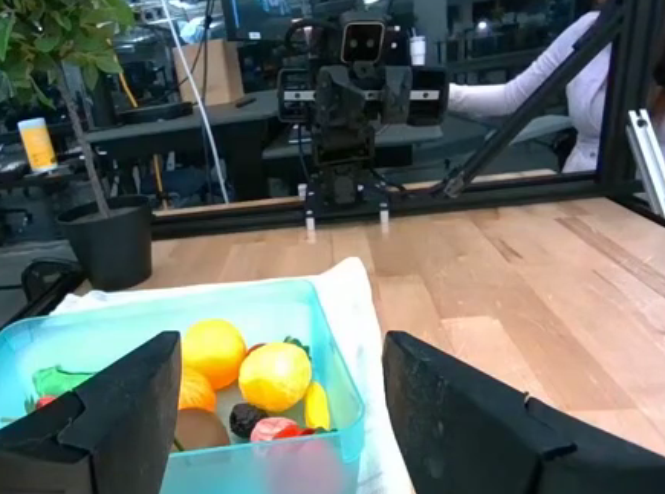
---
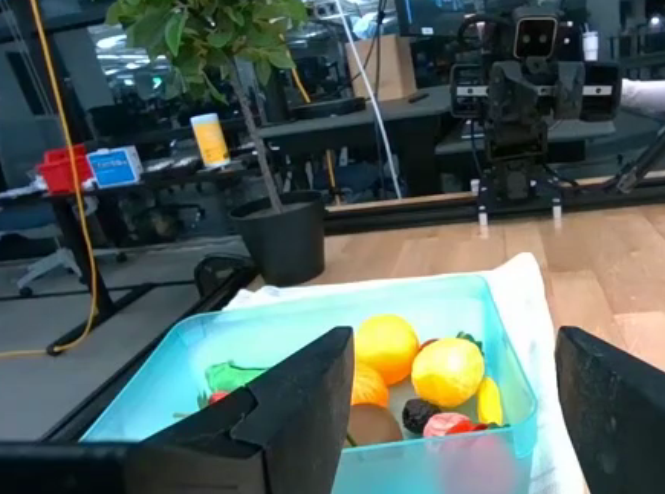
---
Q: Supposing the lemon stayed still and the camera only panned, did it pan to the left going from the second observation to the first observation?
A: No.
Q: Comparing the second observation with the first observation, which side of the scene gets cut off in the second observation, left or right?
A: Right.
